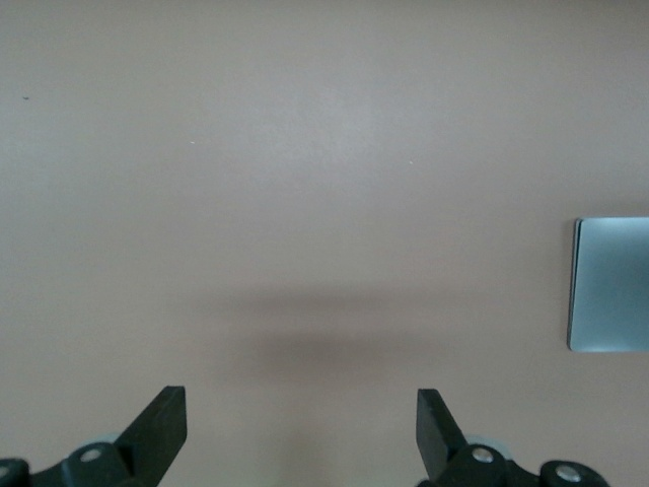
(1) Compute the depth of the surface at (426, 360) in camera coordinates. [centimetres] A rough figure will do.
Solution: about 62 cm
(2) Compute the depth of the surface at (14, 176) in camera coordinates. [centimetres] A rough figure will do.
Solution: about 60 cm
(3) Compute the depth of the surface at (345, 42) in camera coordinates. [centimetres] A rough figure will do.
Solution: about 57 cm
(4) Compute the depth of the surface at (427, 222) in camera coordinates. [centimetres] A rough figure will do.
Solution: about 60 cm
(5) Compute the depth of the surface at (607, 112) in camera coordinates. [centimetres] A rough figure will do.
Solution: about 57 cm
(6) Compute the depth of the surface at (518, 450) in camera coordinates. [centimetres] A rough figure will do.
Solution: about 64 cm
